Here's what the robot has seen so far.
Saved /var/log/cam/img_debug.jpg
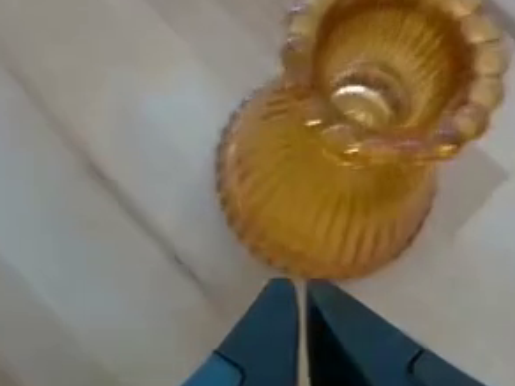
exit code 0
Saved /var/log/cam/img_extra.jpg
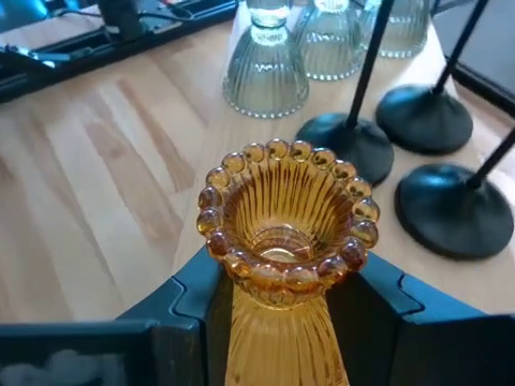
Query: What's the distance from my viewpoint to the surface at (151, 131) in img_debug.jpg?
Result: Approximately 18.7 cm.
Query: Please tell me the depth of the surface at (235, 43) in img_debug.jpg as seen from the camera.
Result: Close to 19.2 cm.
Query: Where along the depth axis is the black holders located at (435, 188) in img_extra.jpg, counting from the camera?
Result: 20.8 cm, roughly.
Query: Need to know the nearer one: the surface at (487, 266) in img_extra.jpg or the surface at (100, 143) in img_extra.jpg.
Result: The surface at (487, 266) in img_extra.jpg, I think.
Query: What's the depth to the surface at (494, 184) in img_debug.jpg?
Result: Maybe 18.1 cm.
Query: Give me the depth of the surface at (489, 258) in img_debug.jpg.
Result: It's about 17.7 cm away.
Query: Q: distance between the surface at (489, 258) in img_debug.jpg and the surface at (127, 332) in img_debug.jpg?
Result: It comes to 11.4 cm.
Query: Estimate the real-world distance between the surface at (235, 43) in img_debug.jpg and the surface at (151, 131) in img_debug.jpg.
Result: My estimate is 4.0 cm.
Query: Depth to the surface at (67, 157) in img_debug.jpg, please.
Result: It's 18.6 cm away.
